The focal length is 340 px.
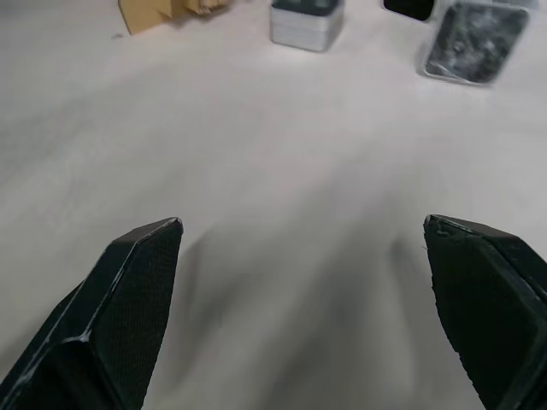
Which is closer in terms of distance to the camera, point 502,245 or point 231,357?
point 502,245

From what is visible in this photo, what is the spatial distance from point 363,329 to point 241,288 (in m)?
0.043

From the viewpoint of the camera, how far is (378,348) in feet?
0.343

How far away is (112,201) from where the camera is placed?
0.147 metres

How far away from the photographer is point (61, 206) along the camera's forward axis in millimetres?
146

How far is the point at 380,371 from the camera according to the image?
0.329 ft

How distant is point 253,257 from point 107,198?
72mm

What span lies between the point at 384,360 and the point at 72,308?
0.286 ft

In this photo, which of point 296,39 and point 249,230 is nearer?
point 249,230

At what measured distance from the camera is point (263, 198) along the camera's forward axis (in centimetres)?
14.6

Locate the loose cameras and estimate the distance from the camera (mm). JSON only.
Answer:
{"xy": [307, 22], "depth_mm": 215}

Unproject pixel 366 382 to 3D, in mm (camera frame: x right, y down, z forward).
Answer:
(28, 53, 98)

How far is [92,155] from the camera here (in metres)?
0.166

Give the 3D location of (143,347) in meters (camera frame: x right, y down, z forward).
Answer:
(-0.027, 0.030, 0.071)

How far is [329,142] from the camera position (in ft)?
0.554

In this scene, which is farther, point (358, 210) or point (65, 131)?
point (65, 131)

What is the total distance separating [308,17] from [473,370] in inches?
8.19

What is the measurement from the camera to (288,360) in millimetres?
104
